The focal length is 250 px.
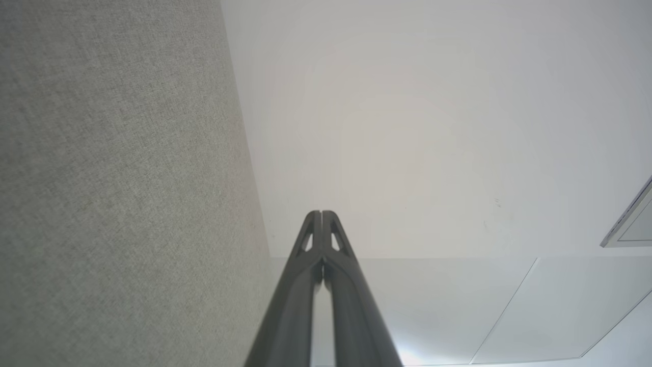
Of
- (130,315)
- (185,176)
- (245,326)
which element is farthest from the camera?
(245,326)

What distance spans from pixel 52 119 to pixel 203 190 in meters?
0.142

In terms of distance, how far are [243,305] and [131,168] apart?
0.257 meters

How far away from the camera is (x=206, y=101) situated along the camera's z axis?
10.53 inches

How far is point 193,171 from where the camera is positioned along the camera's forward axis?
0.235 metres

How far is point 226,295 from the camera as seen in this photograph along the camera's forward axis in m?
0.298

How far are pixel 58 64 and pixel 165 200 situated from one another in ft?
0.345

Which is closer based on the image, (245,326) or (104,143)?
(104,143)

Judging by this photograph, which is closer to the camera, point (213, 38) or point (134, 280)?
point (134, 280)

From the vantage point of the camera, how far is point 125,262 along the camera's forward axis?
0.157 metres

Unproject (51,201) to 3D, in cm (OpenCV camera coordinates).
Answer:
(-13.5, 0.4, 11.5)

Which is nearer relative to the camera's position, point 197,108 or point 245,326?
point 197,108

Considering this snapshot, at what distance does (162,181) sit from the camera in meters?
0.191

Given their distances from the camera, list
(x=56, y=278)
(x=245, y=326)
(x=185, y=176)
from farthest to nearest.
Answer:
(x=245, y=326), (x=185, y=176), (x=56, y=278)

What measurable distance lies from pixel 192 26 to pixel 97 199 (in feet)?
0.646

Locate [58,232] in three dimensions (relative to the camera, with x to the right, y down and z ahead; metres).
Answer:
(-0.135, 0.019, 0.119)

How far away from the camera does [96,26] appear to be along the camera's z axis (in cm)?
13.4

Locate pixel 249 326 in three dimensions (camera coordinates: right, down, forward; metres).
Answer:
(-0.115, 0.199, 0.369)

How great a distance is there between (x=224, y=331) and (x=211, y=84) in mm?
287

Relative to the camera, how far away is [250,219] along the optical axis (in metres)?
0.403

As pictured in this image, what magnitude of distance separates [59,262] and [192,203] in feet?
0.382

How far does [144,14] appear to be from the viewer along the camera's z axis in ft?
0.562

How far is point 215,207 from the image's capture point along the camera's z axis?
0.915 ft
